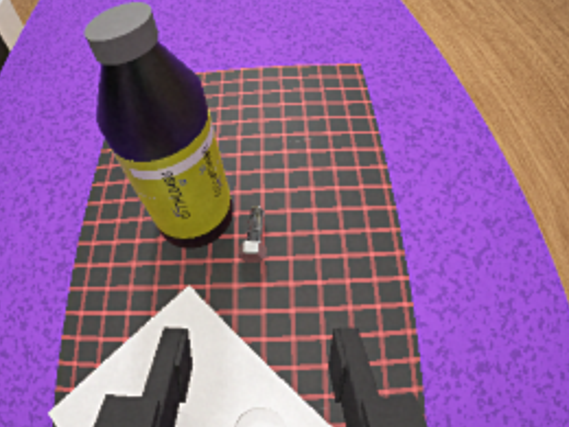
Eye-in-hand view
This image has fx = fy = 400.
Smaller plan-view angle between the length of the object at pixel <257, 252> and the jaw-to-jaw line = 84°
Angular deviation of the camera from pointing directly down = 32°
